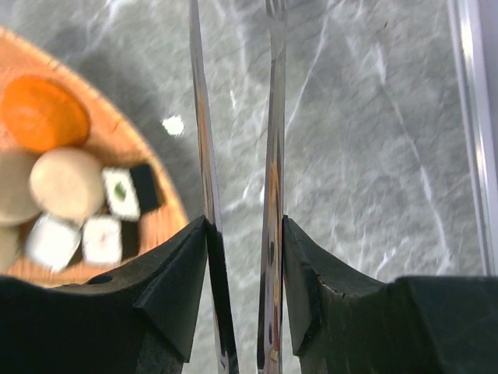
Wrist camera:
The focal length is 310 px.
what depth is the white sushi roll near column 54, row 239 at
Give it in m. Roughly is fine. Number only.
0.25
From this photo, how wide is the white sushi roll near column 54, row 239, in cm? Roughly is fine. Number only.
4
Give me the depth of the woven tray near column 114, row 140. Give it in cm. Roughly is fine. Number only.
25
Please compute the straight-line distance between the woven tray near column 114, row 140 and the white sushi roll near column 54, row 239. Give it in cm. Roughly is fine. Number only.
10
